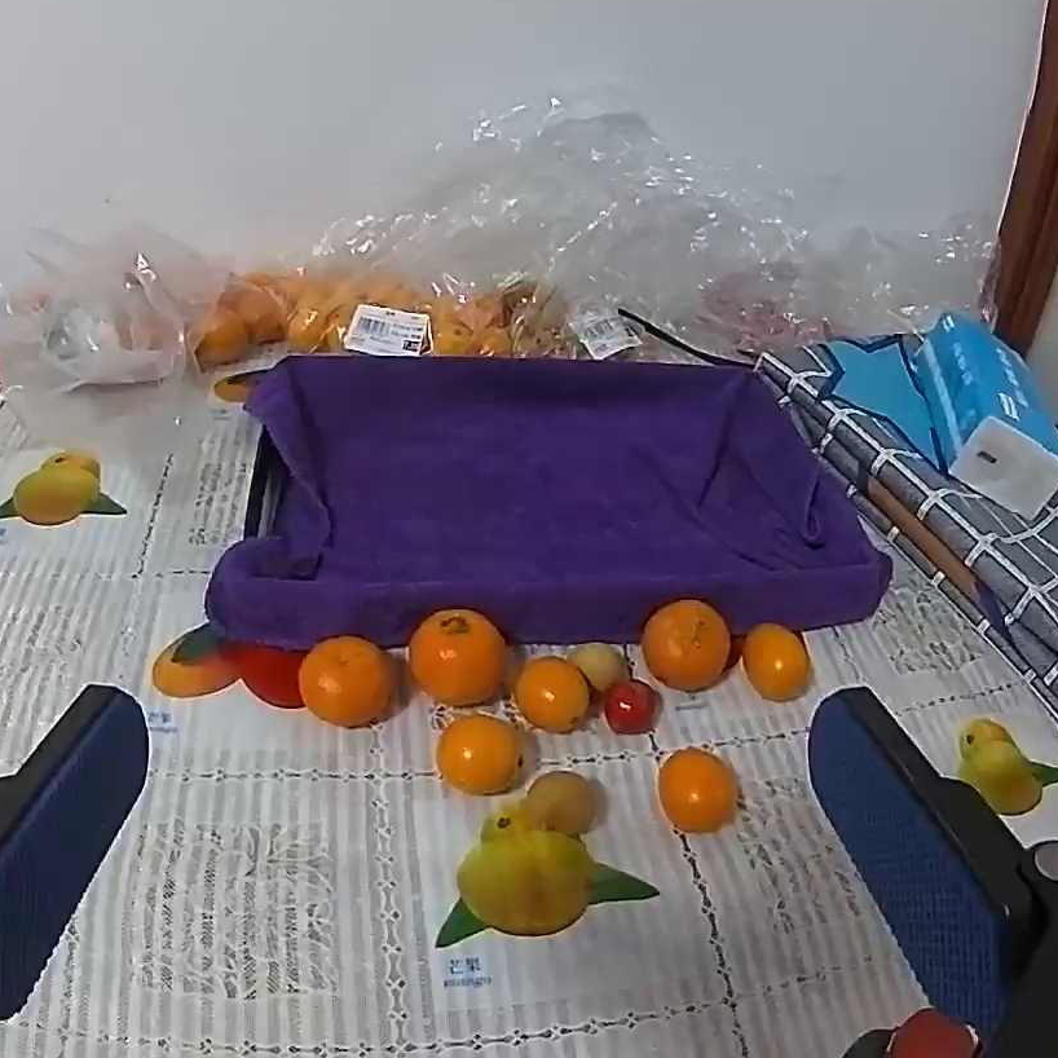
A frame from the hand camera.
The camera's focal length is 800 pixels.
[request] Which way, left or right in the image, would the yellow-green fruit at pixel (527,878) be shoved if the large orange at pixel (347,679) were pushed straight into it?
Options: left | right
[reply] right
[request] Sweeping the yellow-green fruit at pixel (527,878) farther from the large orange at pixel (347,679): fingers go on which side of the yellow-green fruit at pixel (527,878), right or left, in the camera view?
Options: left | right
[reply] left
